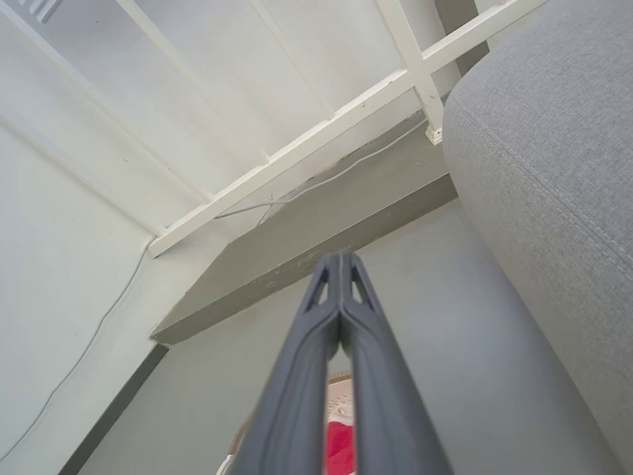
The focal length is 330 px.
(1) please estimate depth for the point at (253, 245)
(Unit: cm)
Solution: Approximately 98.1cm.
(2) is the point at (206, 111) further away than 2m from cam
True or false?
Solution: False.
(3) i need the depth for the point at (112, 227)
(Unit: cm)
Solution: Approximately 88.1cm.
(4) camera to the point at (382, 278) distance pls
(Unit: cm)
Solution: Approximately 67.8cm.
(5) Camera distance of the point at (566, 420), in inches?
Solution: Approximately 14.5in.
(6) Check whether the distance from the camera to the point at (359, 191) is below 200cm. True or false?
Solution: True.
